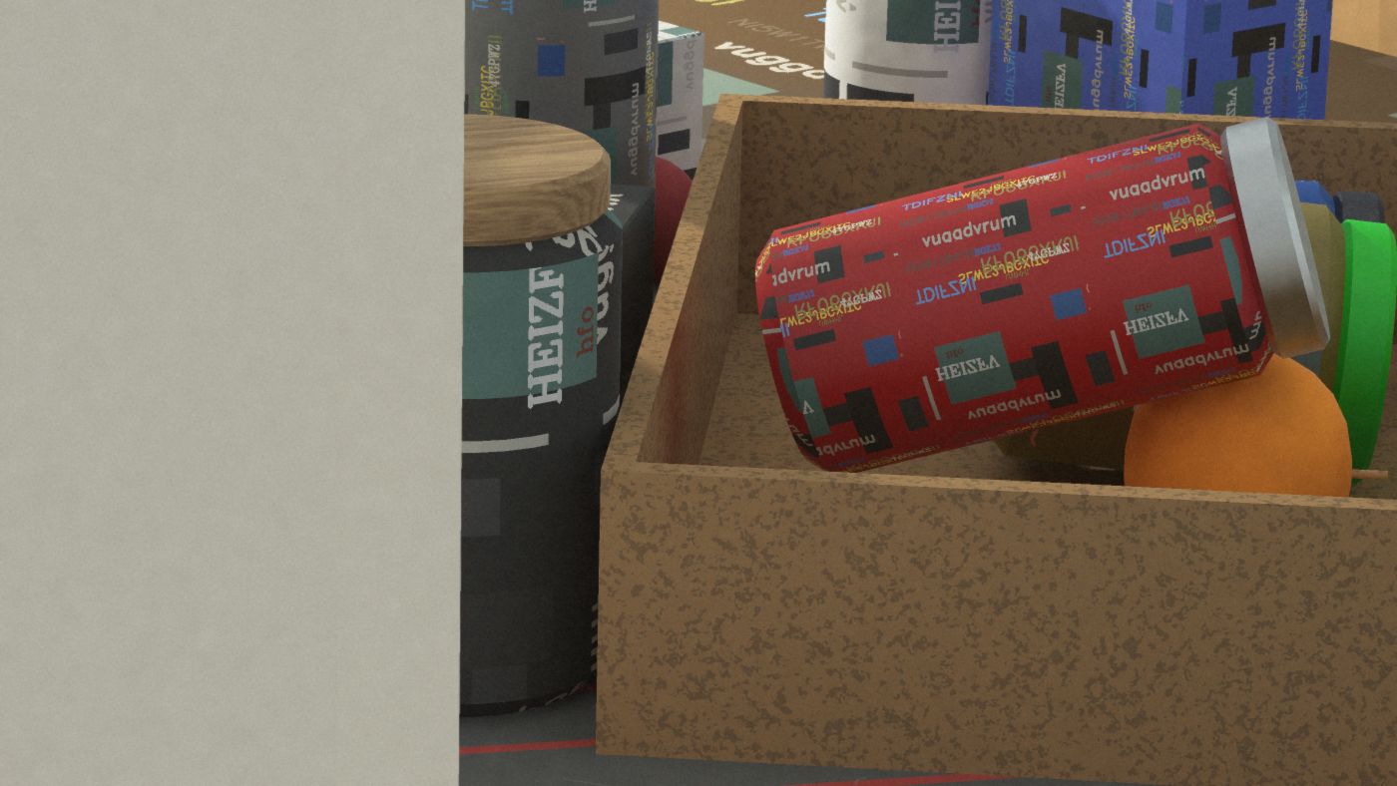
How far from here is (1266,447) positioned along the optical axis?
3.925ft

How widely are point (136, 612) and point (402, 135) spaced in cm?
9.1

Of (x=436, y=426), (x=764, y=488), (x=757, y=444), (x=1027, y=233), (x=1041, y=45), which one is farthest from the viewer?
(x=1041, y=45)

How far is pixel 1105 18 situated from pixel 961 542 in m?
0.426

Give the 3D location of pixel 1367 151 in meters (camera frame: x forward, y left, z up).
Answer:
(1.436, -0.215, 0.078)

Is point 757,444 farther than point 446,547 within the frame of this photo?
Yes

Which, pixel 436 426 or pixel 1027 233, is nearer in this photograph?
pixel 436 426

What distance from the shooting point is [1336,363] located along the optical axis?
1271 millimetres

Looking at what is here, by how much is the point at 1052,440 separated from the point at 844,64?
293mm

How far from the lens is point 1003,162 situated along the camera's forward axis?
1.447 meters

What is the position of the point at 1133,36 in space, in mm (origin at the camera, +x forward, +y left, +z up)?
(1473, -143, 117)

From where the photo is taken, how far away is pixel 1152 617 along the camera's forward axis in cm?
109.6

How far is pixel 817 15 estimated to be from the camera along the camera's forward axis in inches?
74.61

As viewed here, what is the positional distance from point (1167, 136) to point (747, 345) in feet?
0.919

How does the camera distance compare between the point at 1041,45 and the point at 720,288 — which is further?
the point at 1041,45

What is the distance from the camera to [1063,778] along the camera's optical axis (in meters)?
1.110

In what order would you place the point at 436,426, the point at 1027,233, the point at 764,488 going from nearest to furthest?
the point at 436,426
the point at 764,488
the point at 1027,233

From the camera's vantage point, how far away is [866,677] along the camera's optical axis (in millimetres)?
1107

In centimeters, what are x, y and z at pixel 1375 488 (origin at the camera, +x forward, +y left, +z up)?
(131.8, -19.9, -2.8)

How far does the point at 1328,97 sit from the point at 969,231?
63.5cm

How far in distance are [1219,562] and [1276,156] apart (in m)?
0.131

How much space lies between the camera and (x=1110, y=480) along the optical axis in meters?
1.319

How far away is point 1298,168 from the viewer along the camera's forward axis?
1440mm
